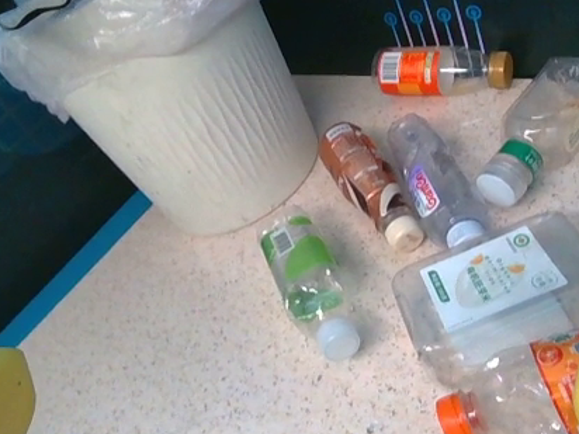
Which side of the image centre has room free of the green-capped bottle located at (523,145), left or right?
left
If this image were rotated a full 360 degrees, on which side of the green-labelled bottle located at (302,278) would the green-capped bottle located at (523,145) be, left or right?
right
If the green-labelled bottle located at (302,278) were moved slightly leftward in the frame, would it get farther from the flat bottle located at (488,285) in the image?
yes
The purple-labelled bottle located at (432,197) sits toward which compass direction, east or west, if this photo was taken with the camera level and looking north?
east
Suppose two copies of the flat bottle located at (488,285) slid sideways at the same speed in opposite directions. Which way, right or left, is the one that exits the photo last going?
left
